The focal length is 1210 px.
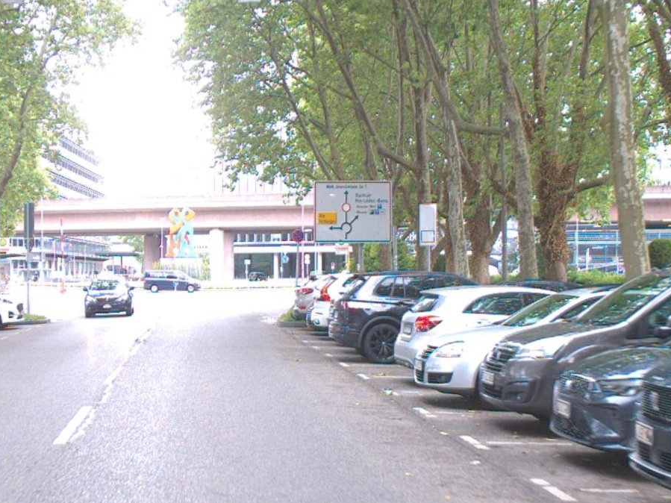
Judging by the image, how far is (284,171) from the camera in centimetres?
5445

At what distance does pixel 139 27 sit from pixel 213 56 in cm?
1384

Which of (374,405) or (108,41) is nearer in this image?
(374,405)

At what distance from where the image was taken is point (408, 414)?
13729 mm

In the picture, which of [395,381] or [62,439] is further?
[395,381]

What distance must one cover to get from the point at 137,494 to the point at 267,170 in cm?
4673

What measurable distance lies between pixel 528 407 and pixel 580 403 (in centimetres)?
220

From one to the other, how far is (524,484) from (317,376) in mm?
9749

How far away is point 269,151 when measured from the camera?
56497 millimetres

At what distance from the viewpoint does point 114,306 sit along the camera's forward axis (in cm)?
4535

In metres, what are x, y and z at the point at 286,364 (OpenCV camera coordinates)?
(-0.86, 1.90, 21.29)

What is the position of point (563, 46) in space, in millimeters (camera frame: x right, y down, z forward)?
(10144, -8717, 54961)

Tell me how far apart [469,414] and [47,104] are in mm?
44054

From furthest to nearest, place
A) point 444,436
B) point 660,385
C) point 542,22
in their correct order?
1. point 542,22
2. point 444,436
3. point 660,385

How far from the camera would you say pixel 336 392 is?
16.1 m

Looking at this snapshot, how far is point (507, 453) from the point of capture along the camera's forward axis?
10805 mm

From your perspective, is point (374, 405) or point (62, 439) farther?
point (374, 405)

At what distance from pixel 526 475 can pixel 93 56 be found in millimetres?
47209

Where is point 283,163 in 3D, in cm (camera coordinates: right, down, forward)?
(-255, -408, 5854)

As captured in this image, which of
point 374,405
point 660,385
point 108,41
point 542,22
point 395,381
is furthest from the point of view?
point 108,41

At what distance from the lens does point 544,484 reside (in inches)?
367

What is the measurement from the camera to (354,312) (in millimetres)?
22107

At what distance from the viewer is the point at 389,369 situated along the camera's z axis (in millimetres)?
20374
